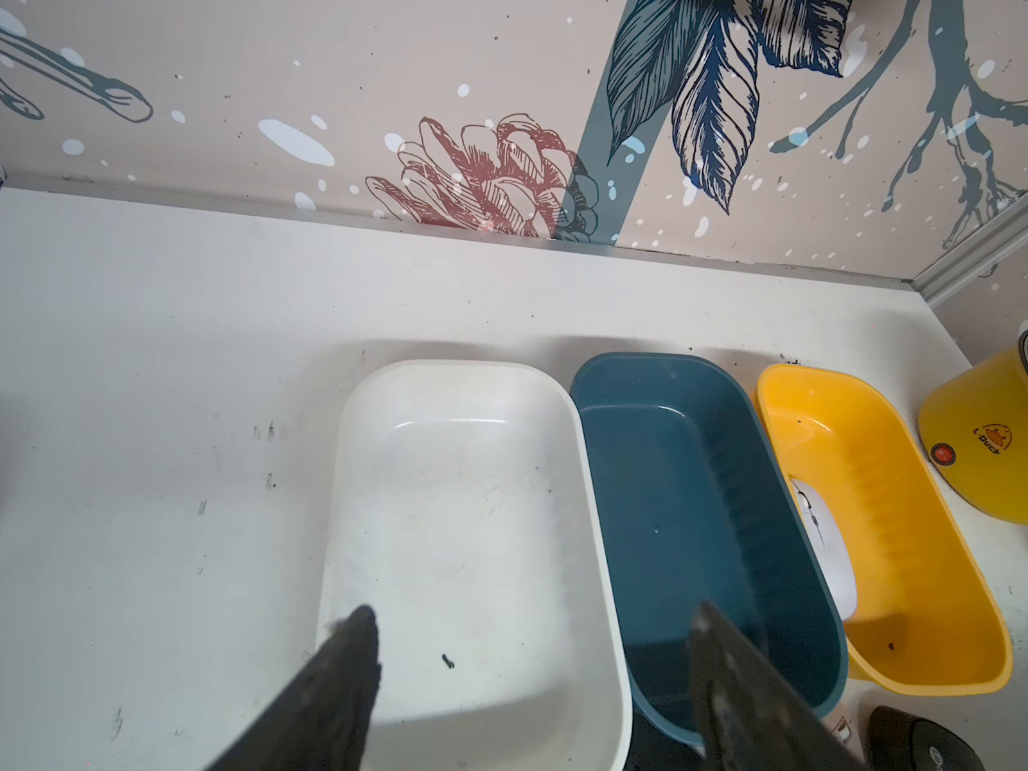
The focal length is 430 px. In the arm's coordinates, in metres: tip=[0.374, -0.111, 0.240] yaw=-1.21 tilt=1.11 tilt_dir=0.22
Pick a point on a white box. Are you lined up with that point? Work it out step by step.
White box: at (451, 479)
Where the gripper would land if lowered vertically: (436, 676)
Offset right in the picture ≈ -0.004 m
Offset up in the picture ≈ 0.120 m
Picture right, in the arm's axes = (cos(yaw), sin(yaw)) = (cos(-1.21), sin(-1.21)) = (0.353, -0.936)
Picture up, in the arm's axes = (-sin(yaw), cos(yaw)) = (0.936, 0.353)
Move = offset right * picture right + offset up * picture up = -0.004 * (0.353, -0.936) + 0.120 * (0.936, 0.353) = (0.111, 0.046) m
Target = tip + move = (0.374, -0.111) + (0.111, 0.046) = (0.485, -0.065) m
Length of the move = sqrt(0.111^2 + 0.046^2) = 0.120 m
Lined up (within 0.02 m)? 0.120 >= 0.02, so no
